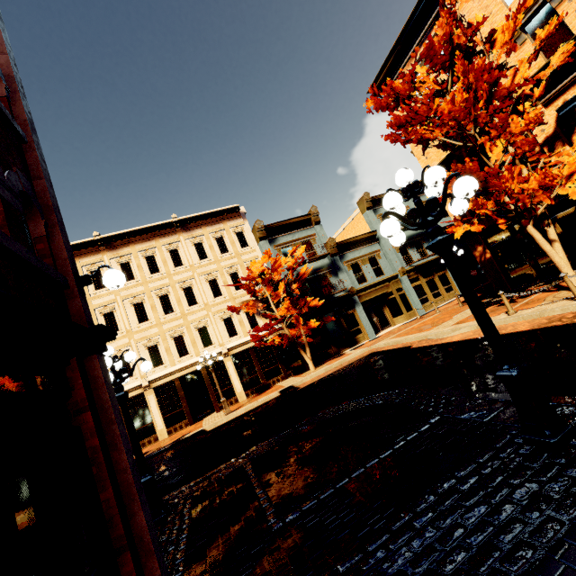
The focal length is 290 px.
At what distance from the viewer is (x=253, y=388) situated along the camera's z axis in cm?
1925

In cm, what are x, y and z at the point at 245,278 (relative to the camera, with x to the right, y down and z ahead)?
(-294, -65, 1980)

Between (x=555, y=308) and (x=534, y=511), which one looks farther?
(x=555, y=308)

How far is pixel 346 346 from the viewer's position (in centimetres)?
2127

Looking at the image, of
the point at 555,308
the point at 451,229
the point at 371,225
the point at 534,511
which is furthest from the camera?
the point at 371,225

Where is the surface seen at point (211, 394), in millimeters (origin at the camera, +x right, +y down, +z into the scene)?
(-4852, 6804, 18375)

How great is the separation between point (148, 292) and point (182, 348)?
4.36m

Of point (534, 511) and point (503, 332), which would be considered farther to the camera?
point (503, 332)

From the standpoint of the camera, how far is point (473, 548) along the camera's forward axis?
7.94ft

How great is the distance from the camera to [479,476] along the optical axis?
126 inches

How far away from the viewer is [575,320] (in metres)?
7.20

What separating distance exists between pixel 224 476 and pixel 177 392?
12682 mm

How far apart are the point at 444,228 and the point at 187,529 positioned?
2943 cm

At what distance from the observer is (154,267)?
1991 centimetres

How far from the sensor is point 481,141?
30.0 ft

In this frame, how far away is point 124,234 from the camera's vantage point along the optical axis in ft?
63.7

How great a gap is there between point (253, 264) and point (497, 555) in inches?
700

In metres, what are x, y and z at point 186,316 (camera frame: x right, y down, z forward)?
(-6.80, 1.90, 19.33)

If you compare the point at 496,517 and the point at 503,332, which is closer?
the point at 496,517

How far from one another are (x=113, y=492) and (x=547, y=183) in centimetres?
1216

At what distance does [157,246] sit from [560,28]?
2266cm

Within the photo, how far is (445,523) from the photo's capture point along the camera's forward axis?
279 centimetres

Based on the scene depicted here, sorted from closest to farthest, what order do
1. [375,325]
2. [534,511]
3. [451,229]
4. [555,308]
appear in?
1. [534,511]
2. [555,308]
3. [451,229]
4. [375,325]
